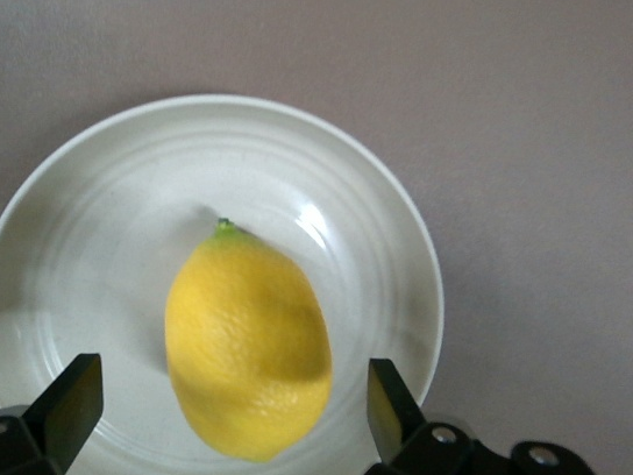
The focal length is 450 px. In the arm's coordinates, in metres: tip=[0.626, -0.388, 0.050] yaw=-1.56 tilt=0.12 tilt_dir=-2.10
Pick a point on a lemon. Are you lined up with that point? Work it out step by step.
Lemon: pixel (247, 349)
Where the gripper would land: (236, 379)
Gap right in the image ≈ 0.004 m
Gap up in the image ≈ 0.015 m
Image right, in the arm's axes = (cos(yaw), sin(yaw)) = (cos(-1.56), sin(-1.56)) = (0.011, -1.000)
Image up, in the arm's axes = (-sin(yaw), cos(yaw)) = (1.000, 0.011)
Move = gap right × image right + gap up × image up = 0.004 × (0.011, -1.000) + 0.015 × (1.000, 0.011) = (0.015, -0.004) m
Target = tip + move = (0.626, -0.388) + (0.015, -0.004) = (0.641, -0.392) m
Length of the move = √(0.015² + (-0.004)²) = 0.016 m
Lined up (within 0.02 m)? 0.016 < 0.02, so yes
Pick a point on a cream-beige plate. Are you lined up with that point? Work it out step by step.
Cream-beige plate: pixel (98, 239)
Where the gripper would land: (236, 379)
Gap right in the image ≈ -0.057 m
Gap up in the image ≈ 0.045 m
Image right, in the arm's axes = (cos(yaw), sin(yaw)) = (cos(-1.56), sin(-1.56)) = (0.011, -1.000)
Image up, in the arm's axes = (-sin(yaw), cos(yaw)) = (1.000, 0.011)
Move = gap right × image right + gap up × image up = -0.057 × (0.011, -1.000) + 0.045 × (1.000, 0.011) = (0.044, 0.057) m
Target = tip + move = (0.626, -0.388) + (0.044, 0.057) = (0.670, -0.331) m
Length of the move = √(0.044² + 0.057²) = 0.072 m
Lined up (within 0.02 m)? 0.072 ≥ 0.02, so no
